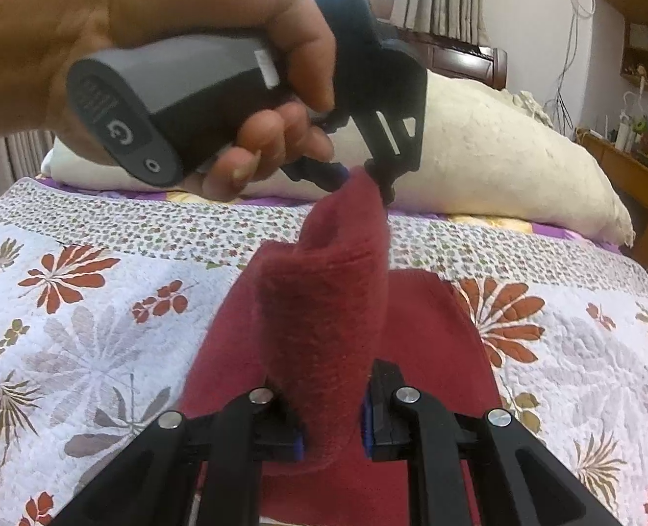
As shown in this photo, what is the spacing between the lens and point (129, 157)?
0.081 m

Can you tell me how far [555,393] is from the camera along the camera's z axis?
211 mm

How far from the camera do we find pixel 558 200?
47.2 centimetres

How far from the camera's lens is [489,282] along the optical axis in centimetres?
34.9

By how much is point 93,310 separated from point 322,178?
315 mm

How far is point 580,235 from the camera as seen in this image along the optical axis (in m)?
0.486

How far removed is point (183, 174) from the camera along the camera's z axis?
0.088 meters

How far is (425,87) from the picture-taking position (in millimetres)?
157

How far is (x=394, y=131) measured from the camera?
0.189 meters

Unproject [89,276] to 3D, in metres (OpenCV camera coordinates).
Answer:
(-0.332, 0.020, 0.329)

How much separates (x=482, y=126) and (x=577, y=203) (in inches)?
11.33

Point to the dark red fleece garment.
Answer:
(328, 319)

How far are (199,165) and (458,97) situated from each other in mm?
543

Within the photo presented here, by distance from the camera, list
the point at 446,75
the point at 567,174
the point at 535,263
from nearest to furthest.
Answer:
1. the point at 535,263
2. the point at 567,174
3. the point at 446,75

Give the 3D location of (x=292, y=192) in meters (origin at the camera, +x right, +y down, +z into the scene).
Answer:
(-0.057, -0.127, 0.527)

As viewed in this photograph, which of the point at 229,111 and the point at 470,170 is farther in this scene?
the point at 470,170

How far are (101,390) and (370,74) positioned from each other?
1.122 feet

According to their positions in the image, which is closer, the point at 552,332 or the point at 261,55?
the point at 261,55
